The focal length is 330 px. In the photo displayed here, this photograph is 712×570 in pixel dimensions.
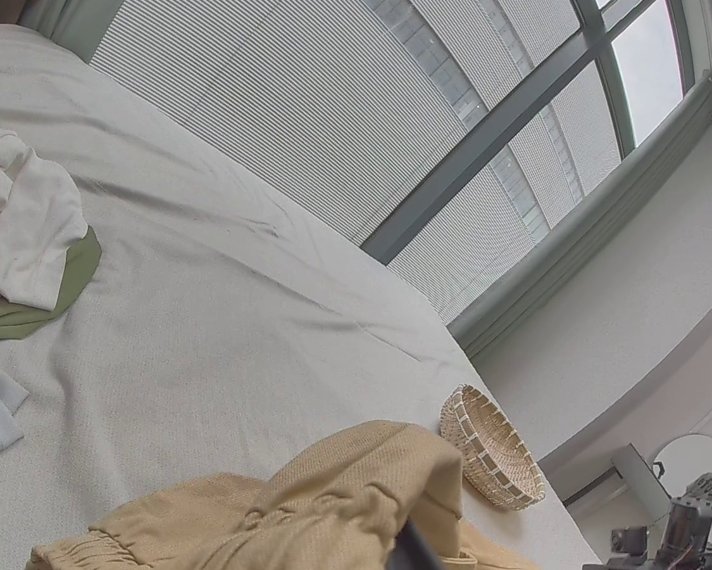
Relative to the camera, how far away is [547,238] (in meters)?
1.699

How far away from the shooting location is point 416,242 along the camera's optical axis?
152.2 centimetres

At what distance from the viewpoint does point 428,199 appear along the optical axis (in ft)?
4.650

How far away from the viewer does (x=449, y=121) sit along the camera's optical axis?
1331mm

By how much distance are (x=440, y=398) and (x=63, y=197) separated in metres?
0.750

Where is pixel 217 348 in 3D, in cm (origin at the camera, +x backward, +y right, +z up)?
(-33.4, -15.1, -6.6)

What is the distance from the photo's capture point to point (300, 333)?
48.3 cm

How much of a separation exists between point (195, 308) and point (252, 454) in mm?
182

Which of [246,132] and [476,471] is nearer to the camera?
[476,471]

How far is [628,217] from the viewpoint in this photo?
1.710 metres

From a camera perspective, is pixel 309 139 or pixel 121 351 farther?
pixel 309 139

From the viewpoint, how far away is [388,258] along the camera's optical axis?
1497 millimetres

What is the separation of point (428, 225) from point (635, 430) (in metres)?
2.006

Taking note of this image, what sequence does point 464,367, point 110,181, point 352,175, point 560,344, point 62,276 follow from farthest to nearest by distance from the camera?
point 560,344 > point 352,175 > point 464,367 > point 110,181 > point 62,276

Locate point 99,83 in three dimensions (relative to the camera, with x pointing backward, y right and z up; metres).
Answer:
(-0.623, -0.633, 0.525)

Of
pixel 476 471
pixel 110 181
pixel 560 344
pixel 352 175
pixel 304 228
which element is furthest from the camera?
pixel 560 344

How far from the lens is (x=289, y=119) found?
1.116 meters

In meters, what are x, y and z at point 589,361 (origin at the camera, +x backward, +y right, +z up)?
(-1.598, 1.345, -0.405)

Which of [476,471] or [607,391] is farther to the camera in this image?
[607,391]

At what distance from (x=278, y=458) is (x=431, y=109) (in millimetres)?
1395

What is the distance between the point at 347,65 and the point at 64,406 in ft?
4.156

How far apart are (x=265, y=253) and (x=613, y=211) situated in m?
2.073

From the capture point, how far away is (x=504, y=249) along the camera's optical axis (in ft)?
5.680
